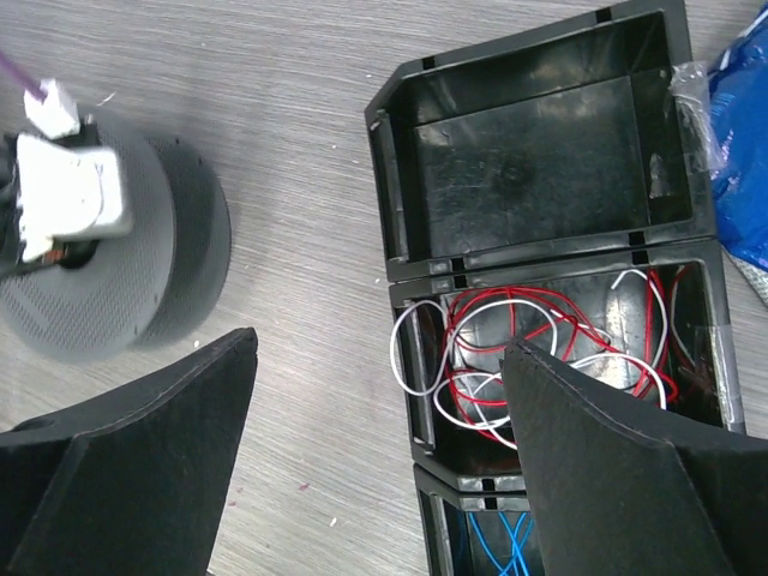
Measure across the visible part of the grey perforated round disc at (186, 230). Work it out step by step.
True size ≈ 16.5 cm
Endpoints: (179, 339), (193, 147)
Size in pixels = √((193 - 179)² + (339 - 147)²) = 193 px
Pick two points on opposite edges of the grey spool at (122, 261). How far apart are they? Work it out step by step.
True size ≈ 19.1 cm
Endpoints: (74, 362), (179, 146)
Size in pixels = √((179 - 74)² + (362 - 146)²) = 240 px
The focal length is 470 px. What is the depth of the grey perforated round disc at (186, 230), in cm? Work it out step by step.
Distance from the camera = focal length × true size / size in pixels = 470 × 16.5 / 193 = 40.2 cm
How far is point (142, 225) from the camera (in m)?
0.334
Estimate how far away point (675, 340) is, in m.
0.277
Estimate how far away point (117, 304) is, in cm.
34.2
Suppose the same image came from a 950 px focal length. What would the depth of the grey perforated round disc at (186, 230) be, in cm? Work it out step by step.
Distance from the camera = focal length × true size / size in pixels = 950 × 16.5 / 193 = 81.2 cm
